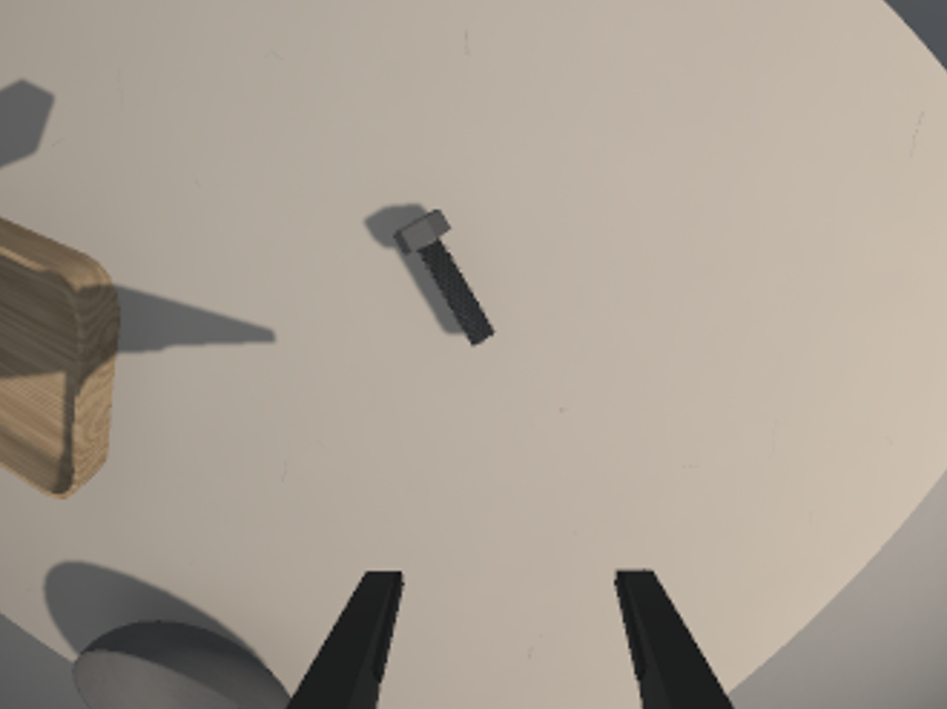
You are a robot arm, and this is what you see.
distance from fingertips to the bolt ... 12.7 cm
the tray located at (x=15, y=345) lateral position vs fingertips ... left by 28.6 cm
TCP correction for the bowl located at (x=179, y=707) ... left by 26.4 cm / down by 27.3 cm
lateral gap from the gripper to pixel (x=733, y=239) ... right by 9.7 cm
